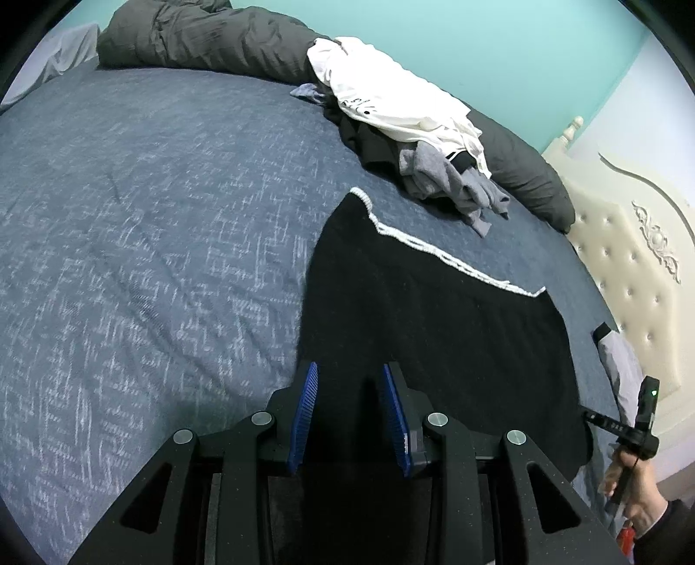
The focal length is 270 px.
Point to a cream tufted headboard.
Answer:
(629, 270)

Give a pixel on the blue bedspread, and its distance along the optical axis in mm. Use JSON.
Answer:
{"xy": [152, 217], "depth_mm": 159}

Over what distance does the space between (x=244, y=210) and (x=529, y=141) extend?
1431 mm

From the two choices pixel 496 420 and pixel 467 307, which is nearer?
pixel 496 420

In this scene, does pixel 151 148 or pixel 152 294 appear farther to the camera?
pixel 151 148

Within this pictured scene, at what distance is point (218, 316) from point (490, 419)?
0.725ft

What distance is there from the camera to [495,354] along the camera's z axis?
0.753 ft

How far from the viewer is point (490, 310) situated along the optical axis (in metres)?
0.262

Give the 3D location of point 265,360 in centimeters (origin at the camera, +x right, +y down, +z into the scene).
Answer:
(-4.8, 3.7, 14.8)

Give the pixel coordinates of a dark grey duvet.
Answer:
(208, 39)

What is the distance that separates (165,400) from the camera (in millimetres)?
107

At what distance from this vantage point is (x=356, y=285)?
0.597 feet

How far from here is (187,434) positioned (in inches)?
2.46

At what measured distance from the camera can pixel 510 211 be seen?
67.3cm

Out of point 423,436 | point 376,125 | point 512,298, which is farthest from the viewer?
point 376,125

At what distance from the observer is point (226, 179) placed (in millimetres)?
216

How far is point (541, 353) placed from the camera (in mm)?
273

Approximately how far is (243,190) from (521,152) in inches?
36.97

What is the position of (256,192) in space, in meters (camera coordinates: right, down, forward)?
(-0.084, -0.095, 0.223)

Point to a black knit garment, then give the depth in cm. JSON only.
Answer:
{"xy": [434, 313], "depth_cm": 21.6}

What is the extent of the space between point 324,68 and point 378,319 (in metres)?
0.553
